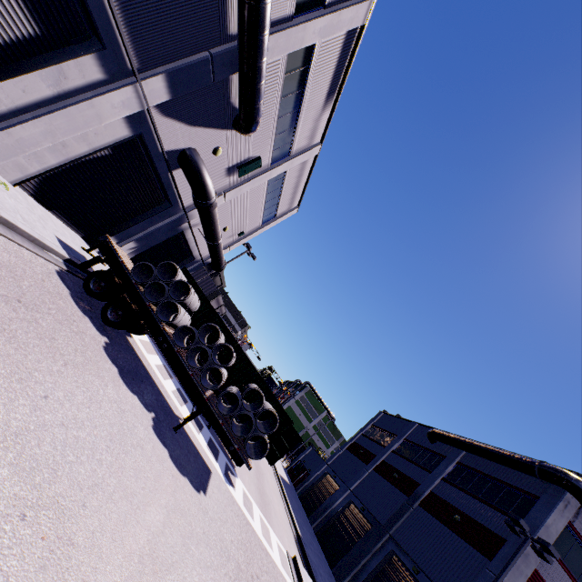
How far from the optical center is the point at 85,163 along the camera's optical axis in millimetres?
10617

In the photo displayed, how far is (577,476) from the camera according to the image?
16578 mm

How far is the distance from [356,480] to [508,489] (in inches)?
570

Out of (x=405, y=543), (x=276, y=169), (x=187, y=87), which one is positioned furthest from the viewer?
(x=405, y=543)

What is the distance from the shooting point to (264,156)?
55.1ft

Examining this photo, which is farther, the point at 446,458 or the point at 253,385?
the point at 446,458

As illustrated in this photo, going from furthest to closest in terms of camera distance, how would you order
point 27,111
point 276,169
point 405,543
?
1. point 405,543
2. point 276,169
3. point 27,111

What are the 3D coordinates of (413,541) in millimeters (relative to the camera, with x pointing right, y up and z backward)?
(8301, -17004, -19750)

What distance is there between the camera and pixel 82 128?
29.5 feet

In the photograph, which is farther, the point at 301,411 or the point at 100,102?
the point at 301,411

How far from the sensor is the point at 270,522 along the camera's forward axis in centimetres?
1476

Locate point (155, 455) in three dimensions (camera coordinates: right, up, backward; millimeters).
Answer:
(-3539, -4272, -7574)

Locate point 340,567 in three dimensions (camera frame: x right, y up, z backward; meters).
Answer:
(3.68, -20.58, -21.62)

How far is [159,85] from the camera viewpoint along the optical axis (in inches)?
367

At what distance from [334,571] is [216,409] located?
825 inches

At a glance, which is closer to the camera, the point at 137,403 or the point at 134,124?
the point at 137,403

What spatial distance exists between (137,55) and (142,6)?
121 centimetres

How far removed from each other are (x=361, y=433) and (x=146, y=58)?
4153cm

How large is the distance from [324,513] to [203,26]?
35.9 m

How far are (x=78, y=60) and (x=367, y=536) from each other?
31472 mm

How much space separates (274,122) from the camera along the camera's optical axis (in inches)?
579

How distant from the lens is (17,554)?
3.14 meters

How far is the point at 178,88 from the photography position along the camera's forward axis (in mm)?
9812
